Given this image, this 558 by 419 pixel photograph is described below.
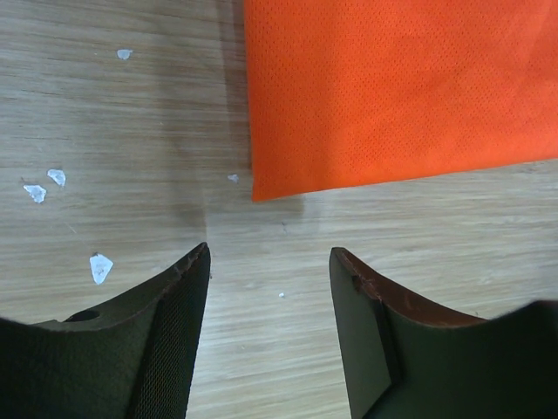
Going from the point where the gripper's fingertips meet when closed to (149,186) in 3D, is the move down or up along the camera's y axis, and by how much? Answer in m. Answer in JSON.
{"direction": "up", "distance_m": 0.028}

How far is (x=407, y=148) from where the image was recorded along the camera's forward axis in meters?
0.16

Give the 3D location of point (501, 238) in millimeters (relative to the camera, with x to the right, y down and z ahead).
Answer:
(143, 18, 218)

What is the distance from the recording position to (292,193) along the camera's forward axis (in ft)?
0.50

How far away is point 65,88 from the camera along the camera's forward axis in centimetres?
11.2

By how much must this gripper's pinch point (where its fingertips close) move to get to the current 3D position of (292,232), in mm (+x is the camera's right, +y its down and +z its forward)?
(10, -8, 19)

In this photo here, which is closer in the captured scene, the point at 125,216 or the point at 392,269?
the point at 125,216

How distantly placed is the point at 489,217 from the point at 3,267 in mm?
248

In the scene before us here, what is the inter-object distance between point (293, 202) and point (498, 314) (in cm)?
21.3

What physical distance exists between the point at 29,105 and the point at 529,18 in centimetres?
19.3

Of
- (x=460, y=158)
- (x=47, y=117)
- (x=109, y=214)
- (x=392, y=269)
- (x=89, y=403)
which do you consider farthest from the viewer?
(x=392, y=269)

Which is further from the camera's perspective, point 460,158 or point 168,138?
point 460,158

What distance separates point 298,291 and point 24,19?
161 millimetres

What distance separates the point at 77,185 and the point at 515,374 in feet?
0.46

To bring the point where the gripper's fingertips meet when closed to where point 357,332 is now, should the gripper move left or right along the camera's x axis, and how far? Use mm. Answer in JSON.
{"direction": "right", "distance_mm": 27}

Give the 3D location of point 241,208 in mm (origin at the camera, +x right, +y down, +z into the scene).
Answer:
(-17, -1, 154)

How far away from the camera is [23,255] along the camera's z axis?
136mm

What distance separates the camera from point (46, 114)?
0.11 metres

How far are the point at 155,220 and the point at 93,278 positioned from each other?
4.0 centimetres

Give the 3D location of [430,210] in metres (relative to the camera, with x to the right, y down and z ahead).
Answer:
(0.083, 0.000, 0.187)

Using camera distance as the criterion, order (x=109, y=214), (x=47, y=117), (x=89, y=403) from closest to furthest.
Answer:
(x=89, y=403), (x=47, y=117), (x=109, y=214)

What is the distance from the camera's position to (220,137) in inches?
5.31

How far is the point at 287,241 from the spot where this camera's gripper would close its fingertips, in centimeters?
2.3

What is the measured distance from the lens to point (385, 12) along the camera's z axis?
12.5 centimetres

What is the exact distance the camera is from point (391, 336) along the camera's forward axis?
0.07m

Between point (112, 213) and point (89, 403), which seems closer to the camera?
point (89, 403)

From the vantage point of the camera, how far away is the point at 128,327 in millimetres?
65
